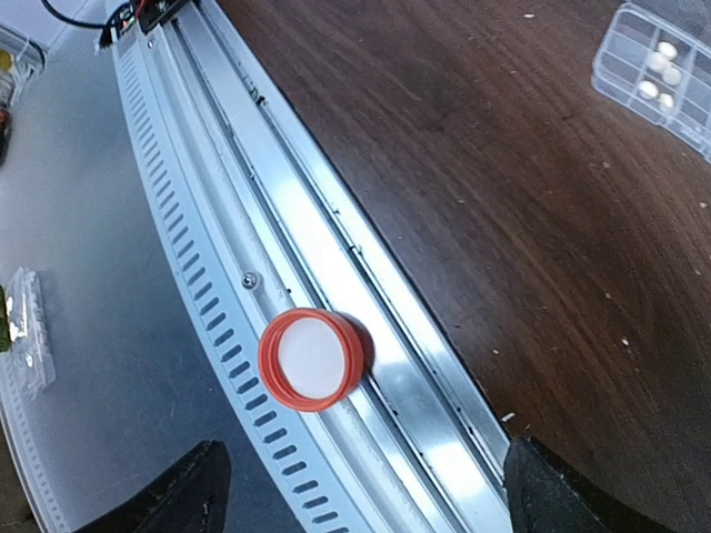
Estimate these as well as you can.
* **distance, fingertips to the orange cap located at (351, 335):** 3.5in
